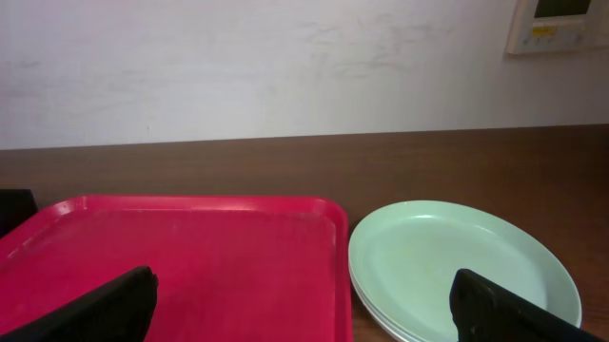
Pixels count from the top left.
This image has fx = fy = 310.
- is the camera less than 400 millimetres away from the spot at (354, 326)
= Yes.
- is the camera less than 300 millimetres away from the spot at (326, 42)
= No.
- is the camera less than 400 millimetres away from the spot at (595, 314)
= Yes.
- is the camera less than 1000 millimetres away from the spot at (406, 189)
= Yes.
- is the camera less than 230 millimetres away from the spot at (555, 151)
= No.
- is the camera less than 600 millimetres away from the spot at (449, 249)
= Yes.
